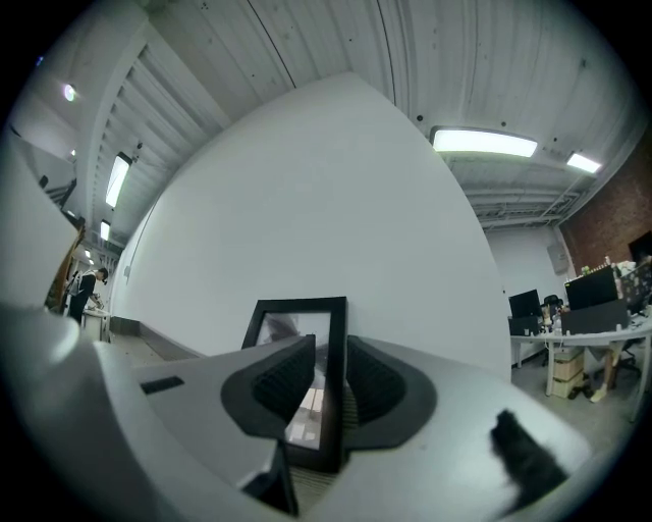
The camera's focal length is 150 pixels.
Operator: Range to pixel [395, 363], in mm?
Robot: 66 mm
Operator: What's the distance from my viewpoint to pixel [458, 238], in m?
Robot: 0.151 m
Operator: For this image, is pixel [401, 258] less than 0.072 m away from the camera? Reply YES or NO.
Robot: NO
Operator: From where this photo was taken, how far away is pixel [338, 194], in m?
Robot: 0.221 m
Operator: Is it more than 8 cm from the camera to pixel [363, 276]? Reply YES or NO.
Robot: YES
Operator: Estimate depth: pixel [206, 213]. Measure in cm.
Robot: 34.5 cm
